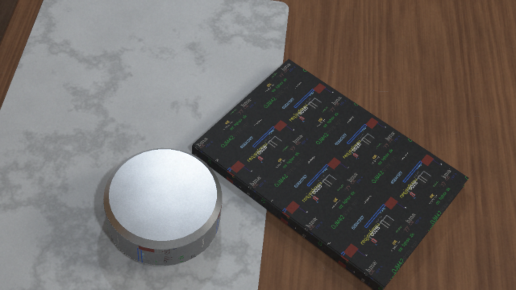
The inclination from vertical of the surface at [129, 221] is 90°.
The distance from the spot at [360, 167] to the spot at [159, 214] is 16.9 centimeters.
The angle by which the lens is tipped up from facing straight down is 36°.
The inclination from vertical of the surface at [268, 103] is 90°.
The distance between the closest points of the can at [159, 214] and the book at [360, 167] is 1.5 centimeters.
